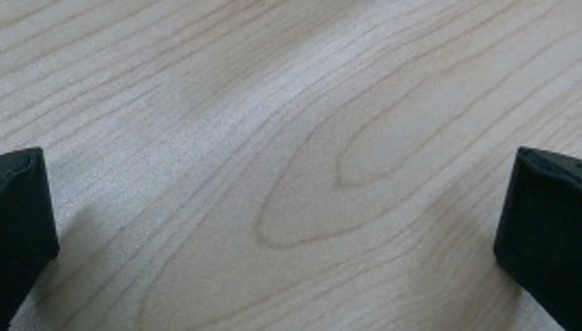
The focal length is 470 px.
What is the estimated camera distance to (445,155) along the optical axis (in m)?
0.111

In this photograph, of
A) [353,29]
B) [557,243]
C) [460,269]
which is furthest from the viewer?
[353,29]

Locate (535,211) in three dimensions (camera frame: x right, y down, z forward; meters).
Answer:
(0.041, 0.008, 0.083)

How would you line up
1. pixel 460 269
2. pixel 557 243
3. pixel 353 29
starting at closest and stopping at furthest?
pixel 557 243
pixel 460 269
pixel 353 29

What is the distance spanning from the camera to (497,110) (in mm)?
116

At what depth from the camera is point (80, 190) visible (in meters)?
0.101

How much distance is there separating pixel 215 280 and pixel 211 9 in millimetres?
70

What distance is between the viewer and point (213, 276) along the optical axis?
95 millimetres

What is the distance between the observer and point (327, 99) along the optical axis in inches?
4.49

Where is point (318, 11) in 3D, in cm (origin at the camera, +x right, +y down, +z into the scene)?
(0.7, -4.0, 12.4)

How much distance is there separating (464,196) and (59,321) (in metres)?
0.091

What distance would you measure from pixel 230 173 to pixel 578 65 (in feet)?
0.295

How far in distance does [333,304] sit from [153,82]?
6.7 centimetres

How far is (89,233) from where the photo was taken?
97 mm

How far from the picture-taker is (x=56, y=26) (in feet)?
0.384

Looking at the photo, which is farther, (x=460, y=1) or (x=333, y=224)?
(x=460, y=1)

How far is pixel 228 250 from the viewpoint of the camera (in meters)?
0.098

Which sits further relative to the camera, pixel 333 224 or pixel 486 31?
pixel 486 31

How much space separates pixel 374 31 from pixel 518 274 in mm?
66

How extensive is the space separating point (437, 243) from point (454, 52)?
0.163 feet

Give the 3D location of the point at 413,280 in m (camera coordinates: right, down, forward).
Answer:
(0.025, 0.024, 0.099)

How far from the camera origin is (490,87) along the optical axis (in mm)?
119

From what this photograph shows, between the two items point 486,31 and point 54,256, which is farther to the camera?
point 486,31
